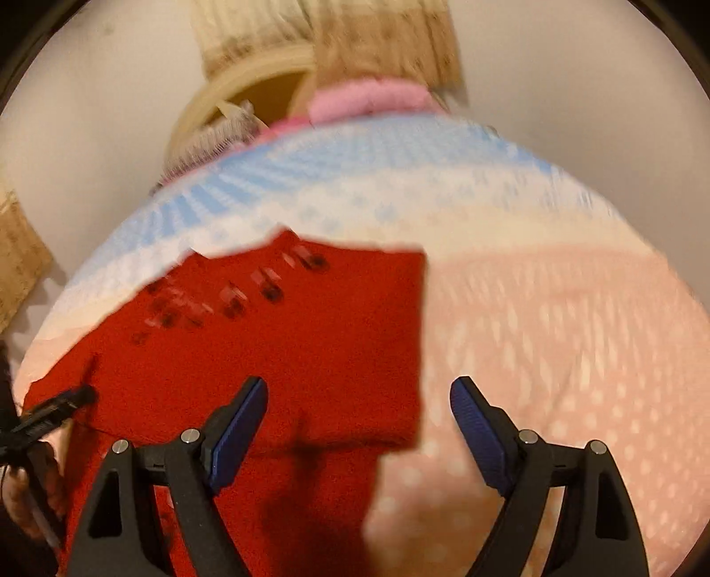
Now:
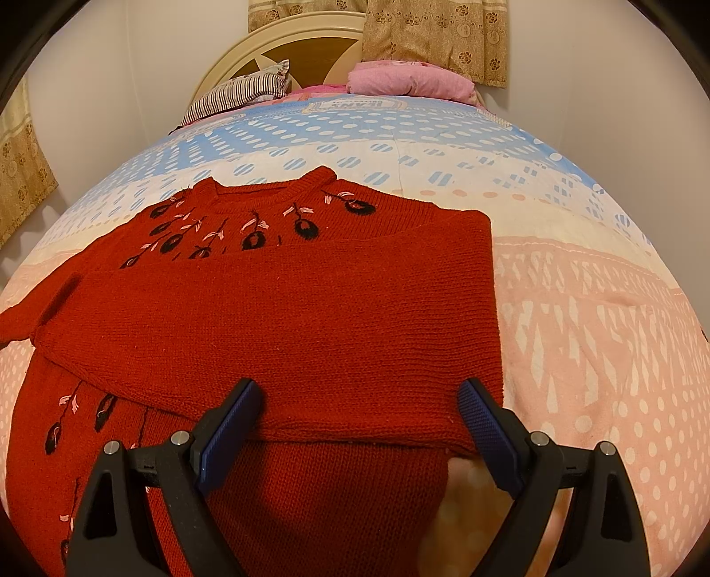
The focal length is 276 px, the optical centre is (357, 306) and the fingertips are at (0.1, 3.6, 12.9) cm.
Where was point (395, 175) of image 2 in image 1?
[349, 217]
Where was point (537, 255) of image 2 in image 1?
[475, 272]
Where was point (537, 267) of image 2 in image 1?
[474, 285]
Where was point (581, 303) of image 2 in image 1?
[522, 309]
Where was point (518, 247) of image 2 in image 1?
[456, 267]
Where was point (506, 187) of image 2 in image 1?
[451, 205]
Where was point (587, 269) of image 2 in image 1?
[531, 271]
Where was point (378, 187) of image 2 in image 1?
[333, 236]
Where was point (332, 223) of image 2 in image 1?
[294, 284]
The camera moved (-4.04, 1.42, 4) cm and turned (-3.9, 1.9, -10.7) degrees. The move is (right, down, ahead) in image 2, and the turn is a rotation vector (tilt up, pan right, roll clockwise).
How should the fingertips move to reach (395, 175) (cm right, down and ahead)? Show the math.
Match in image 1: (349, 217)
Lens distortion: too large to triangulate
Depth: about 26.5 cm
Right of the camera: about 4.0 cm
Down from the camera: about -13.8 cm
From the fingertips = (right, down, depth) - fingertips = (4.0, -13.8, 26.5) - (0.1, 3.6, 12.9) = (3.9, -17.4, 13.6) cm
Would the fingertips close on that exact spot? no
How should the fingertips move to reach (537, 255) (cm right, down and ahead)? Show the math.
Match in image 1: (475, 272)
Lens distortion: too large to triangulate
Depth: about 17.7 cm
Right of the camera: about 13.9 cm
Down from the camera: about -3.9 cm
From the fingertips = (right, down, depth) - fingertips = (13.9, -3.9, 17.7) - (0.1, 3.6, 12.9) = (13.8, -7.5, 4.8) cm
Would the fingertips close on that exact spot? no
